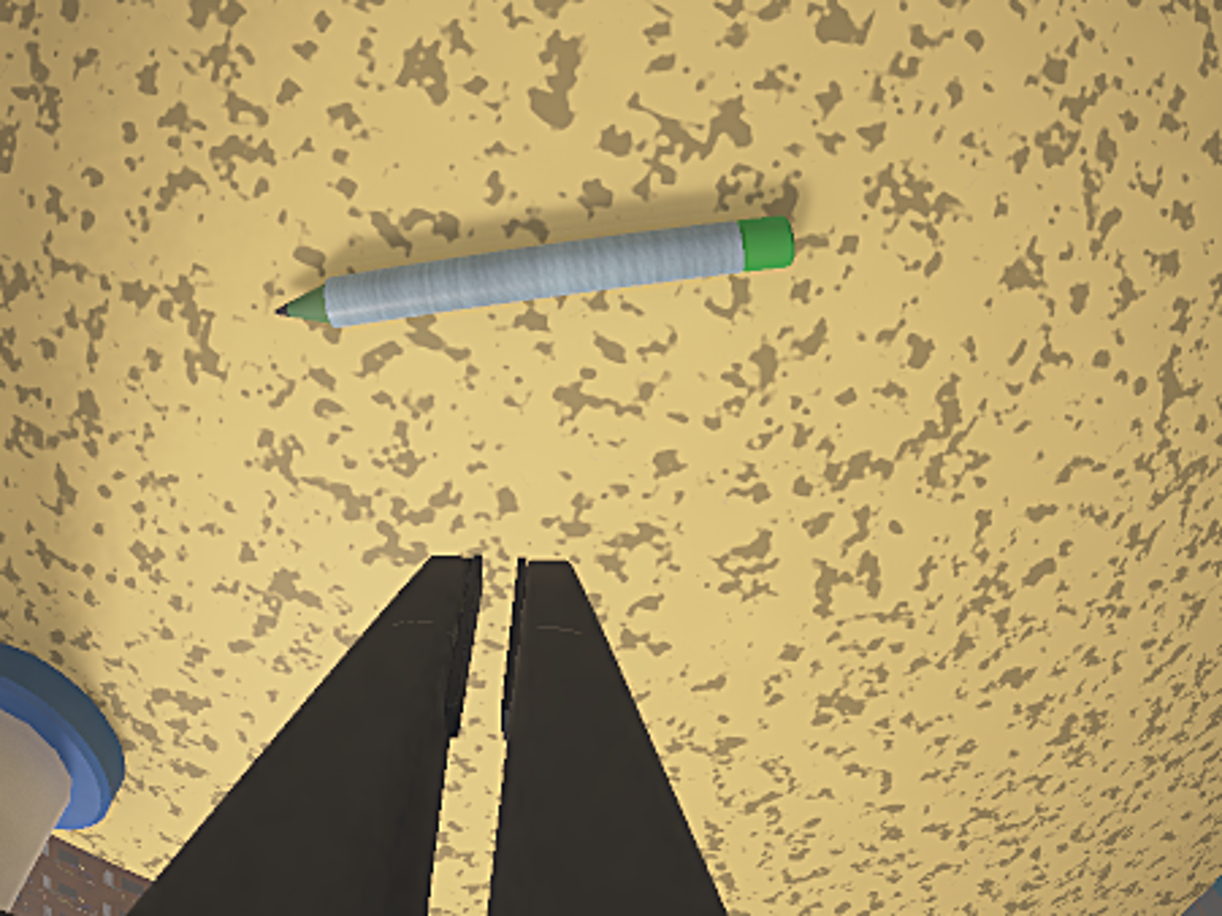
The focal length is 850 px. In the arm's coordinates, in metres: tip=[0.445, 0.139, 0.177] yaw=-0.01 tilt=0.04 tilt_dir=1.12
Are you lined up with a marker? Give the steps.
Marker: at (548, 272)
Where the gripper would land: (528, 345)
Error right in the picture ≈ 0.006 m
Error up in the picture ≈ 0.023 m
Picture right, in the arm's axes = (cos(yaw), sin(yaw)) = (cos(-0.01), sin(-0.01)) = (1.000, -0.010)
Picture up, in the arm's axes = (-sin(yaw), cos(yaw)) = (0.010, 1.000)
Move = error right × picture right + error up × picture up = 0.006 × (1.000, -0.010) + 0.023 × (0.010, 1.000) = (0.006, 0.023) m
Target = tip + move = (0.445, 0.139) + (0.006, 0.023) = (0.451, 0.162) m
Length of the move = √(0.006² + 0.023²) = 0.024 m
Lined up (within 0.02 m)? 0.024 ≥ 0.02, so no
